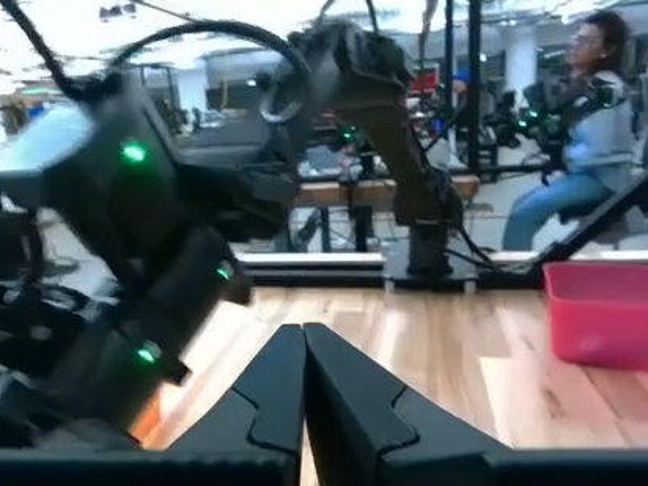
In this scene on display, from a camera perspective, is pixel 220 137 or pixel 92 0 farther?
pixel 92 0

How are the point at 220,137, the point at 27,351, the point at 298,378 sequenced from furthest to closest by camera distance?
the point at 220,137 > the point at 27,351 > the point at 298,378

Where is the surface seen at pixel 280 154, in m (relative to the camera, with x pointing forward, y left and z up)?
(0.323, 0.028, 0.055)

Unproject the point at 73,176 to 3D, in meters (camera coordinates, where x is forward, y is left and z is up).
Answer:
(0.196, 0.101, 0.027)

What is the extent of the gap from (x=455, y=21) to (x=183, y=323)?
1902mm

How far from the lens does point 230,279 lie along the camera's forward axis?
0.277m

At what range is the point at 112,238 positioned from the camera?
217mm

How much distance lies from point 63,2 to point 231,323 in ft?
17.390

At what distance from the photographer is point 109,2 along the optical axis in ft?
15.930

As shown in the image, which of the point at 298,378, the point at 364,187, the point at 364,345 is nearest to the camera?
the point at 298,378

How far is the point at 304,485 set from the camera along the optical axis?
0.366 metres

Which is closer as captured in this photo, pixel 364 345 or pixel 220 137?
pixel 220 137

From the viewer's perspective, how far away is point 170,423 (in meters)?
0.445

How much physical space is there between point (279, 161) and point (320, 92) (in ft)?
0.318

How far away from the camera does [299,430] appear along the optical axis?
0.062 meters

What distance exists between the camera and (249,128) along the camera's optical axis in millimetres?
332

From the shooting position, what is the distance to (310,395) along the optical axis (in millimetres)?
86

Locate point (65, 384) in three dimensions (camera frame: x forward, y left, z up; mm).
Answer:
(207, 112, -62)

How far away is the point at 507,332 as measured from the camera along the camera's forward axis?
59.6cm

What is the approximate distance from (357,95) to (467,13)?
5.198ft

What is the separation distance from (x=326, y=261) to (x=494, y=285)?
0.861ft

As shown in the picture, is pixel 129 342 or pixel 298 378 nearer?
pixel 298 378

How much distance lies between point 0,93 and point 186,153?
16.528ft
